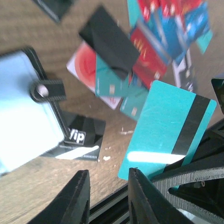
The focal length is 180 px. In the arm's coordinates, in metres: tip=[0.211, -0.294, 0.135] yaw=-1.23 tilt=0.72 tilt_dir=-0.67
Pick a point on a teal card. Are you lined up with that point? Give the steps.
Teal card: at (167, 131)
Where the gripper would land if lowered straight down: (43, 141)
Offset right in the picture ≈ 0.070 m
Offset up in the picture ≈ 0.015 m
Picture right, in the arm's axes = (cos(yaw), sin(yaw)) = (cos(-1.23), sin(-1.23)) = (0.334, -0.942)
Picture up, in the arm's axes = (-sin(yaw), cos(yaw)) = (0.942, 0.334)
Move = offset right × picture right + offset up × picture up = 0.070 × (0.334, -0.942) + 0.015 × (0.942, 0.334) = (0.038, -0.061) m
Target = tip + move = (0.211, -0.294) + (0.038, -0.061) = (0.249, -0.355) m
Length of the move = √(0.038² + (-0.061)²) = 0.072 m
Lined up (within 0.02 m)? 0.072 ≥ 0.02, so no
